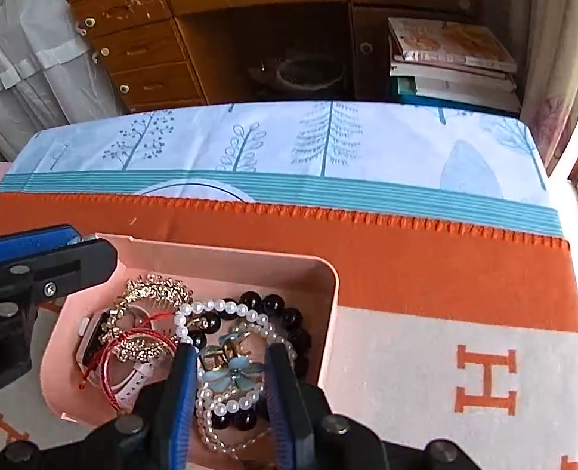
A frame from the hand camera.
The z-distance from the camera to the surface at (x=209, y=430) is 18.8 centimeters.
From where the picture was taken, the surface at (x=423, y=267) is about 24.7 centimeters away.
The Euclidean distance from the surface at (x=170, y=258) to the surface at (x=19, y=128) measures 147.1 centimeters.
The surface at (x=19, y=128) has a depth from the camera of 118.1 centimeters.
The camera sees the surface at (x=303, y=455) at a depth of 7.0 centimeters.
